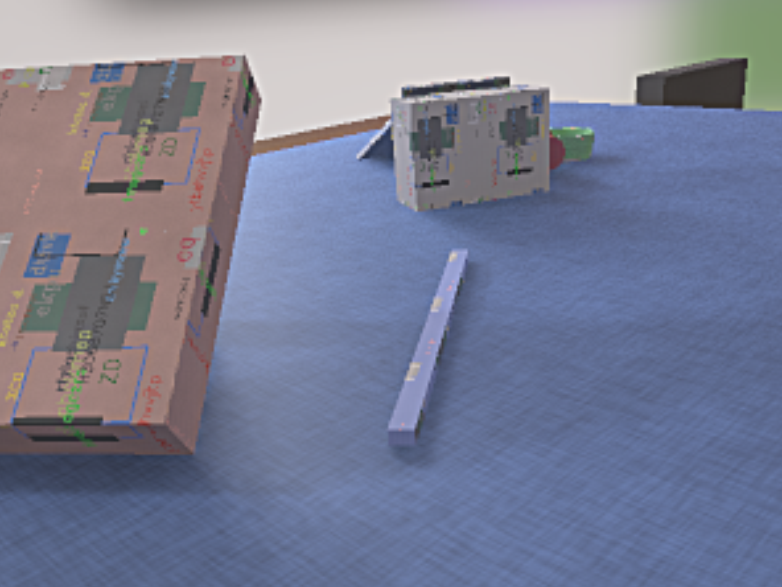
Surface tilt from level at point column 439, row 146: 90 degrees
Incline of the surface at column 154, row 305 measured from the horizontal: 37 degrees
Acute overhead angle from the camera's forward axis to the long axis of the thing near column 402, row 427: 12 degrees
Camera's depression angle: 20 degrees
